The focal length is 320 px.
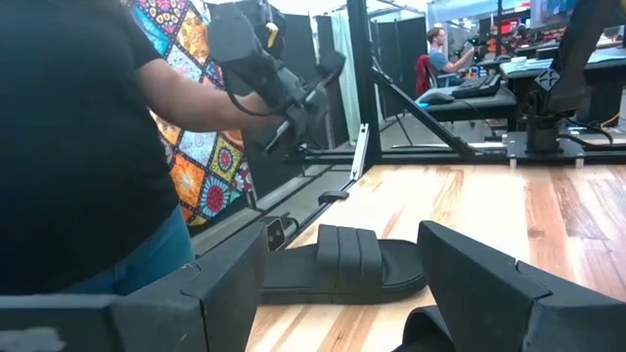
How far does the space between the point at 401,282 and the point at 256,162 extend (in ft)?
8.819

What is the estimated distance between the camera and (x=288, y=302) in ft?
1.239

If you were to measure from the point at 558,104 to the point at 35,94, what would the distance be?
797 mm

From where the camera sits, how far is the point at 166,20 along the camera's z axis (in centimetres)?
218.5

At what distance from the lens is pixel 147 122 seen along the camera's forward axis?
498 millimetres

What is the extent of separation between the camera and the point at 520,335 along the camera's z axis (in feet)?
0.201

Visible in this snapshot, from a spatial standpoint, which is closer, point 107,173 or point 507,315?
point 507,315

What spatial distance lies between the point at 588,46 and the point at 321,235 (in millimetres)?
538

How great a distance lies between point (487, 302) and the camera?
0.071 m

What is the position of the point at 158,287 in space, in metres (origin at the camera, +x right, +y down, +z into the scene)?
(-0.030, 0.021, 0.061)

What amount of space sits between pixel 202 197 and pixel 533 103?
2.323 metres

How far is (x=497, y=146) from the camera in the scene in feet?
2.448

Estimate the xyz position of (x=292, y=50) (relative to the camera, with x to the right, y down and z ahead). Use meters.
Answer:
(-0.218, -1.279, 3.189)

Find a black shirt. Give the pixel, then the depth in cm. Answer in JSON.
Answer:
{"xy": [88, 147], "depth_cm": 40.4}

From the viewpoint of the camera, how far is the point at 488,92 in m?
1.138

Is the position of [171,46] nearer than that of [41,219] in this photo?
No

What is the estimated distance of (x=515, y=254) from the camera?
0.390 m

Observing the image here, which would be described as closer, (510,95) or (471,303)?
(471,303)
